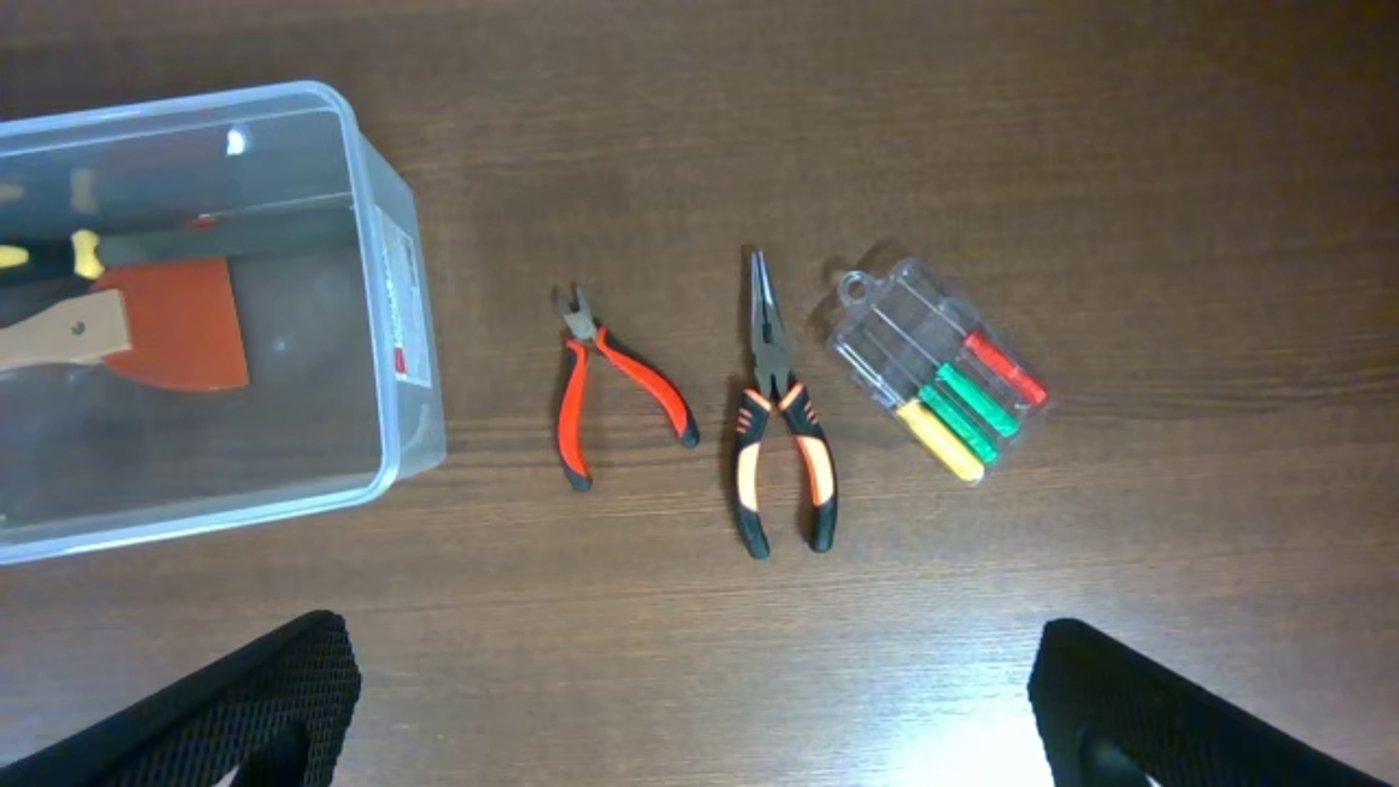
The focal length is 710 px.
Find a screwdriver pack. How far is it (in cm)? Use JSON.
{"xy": [941, 370], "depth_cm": 39.2}
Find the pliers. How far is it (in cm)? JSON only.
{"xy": [591, 331], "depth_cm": 39.4}
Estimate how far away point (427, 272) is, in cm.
40.3
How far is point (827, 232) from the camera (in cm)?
40.6
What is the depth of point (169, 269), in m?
0.396
